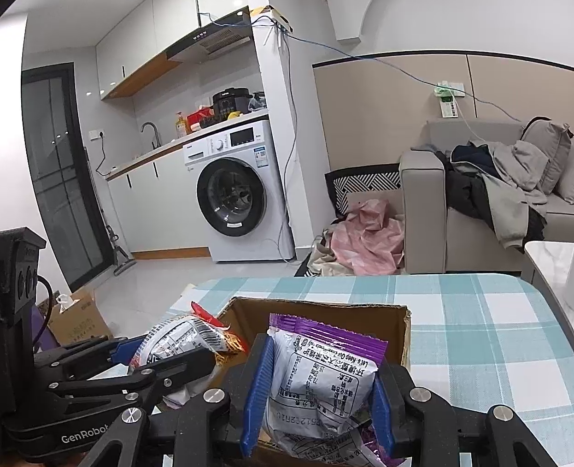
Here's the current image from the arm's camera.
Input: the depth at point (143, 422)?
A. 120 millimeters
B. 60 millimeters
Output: B
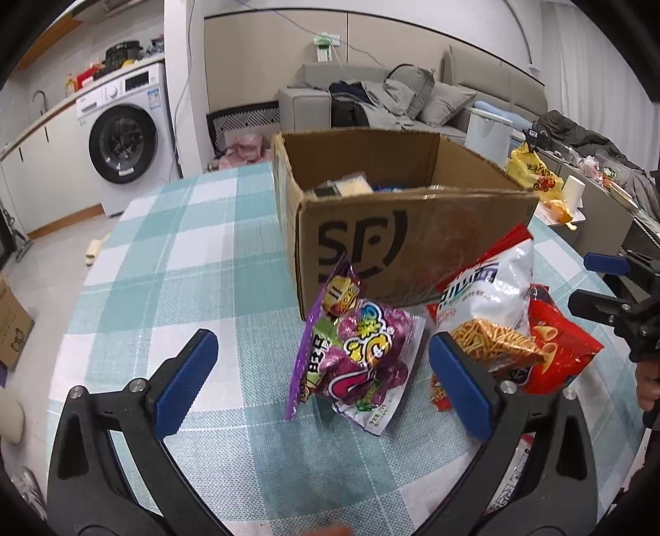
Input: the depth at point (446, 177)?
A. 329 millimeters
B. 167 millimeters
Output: A
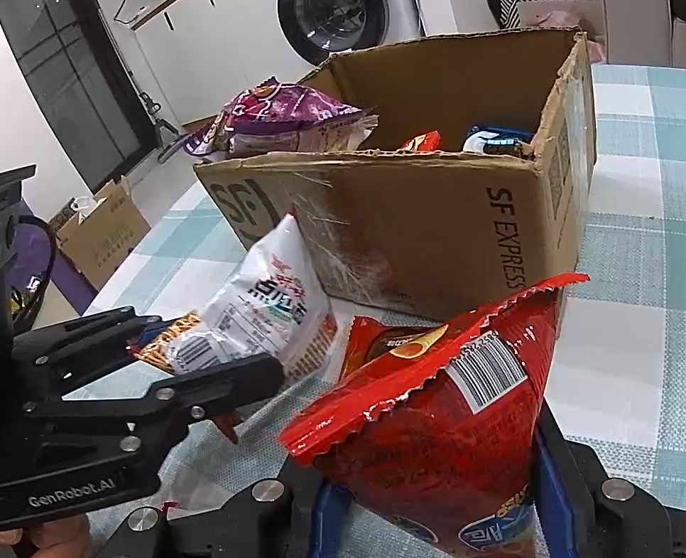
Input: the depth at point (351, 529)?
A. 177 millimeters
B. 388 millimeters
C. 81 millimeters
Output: A
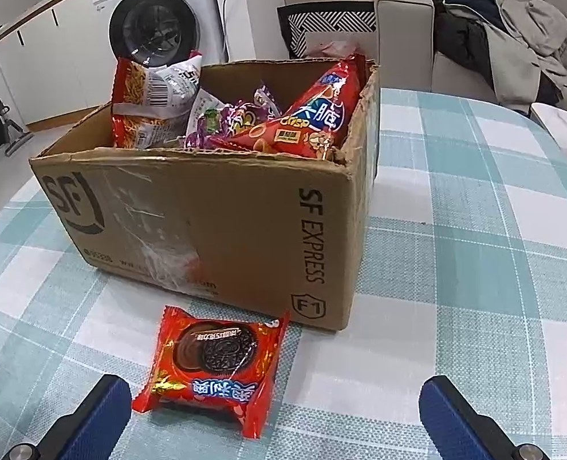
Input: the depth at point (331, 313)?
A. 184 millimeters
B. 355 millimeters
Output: A
